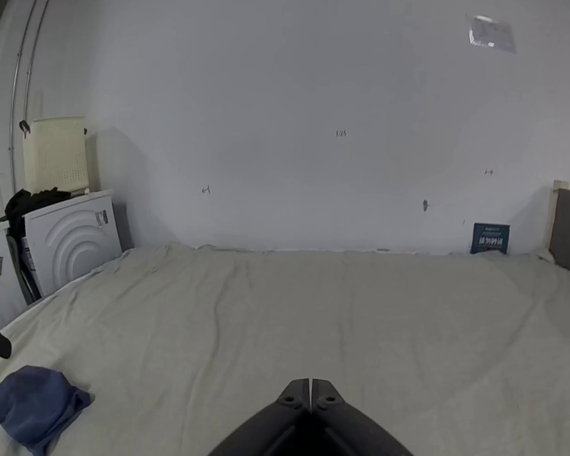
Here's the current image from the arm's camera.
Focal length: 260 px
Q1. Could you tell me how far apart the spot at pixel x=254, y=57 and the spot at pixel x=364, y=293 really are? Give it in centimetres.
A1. about 106.9cm

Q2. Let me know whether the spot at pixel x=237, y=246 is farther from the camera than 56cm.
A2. yes

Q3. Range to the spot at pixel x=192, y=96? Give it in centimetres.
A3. about 116.4cm

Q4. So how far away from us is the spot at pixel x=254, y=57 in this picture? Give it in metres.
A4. about 1.032m

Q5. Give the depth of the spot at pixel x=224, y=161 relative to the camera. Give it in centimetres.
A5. about 118.5cm

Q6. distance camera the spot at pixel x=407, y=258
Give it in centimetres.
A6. about 86.0cm

